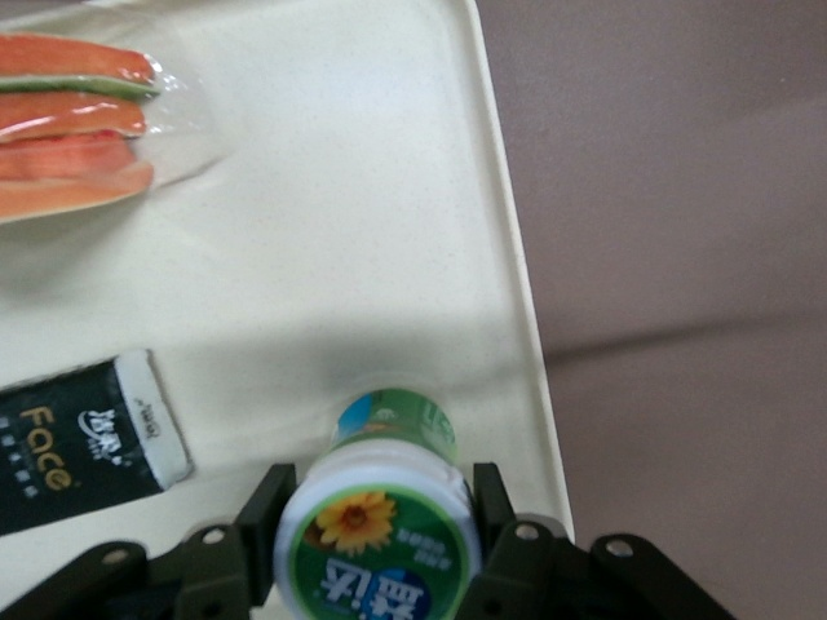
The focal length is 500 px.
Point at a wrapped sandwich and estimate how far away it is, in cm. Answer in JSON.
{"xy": [78, 123], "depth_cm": 16.1}
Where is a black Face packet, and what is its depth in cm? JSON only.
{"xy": [78, 446], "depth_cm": 18.0}
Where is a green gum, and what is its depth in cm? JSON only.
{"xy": [379, 518], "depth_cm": 12.3}
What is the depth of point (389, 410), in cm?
17.7
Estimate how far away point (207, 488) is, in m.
0.21
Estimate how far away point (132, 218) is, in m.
0.20
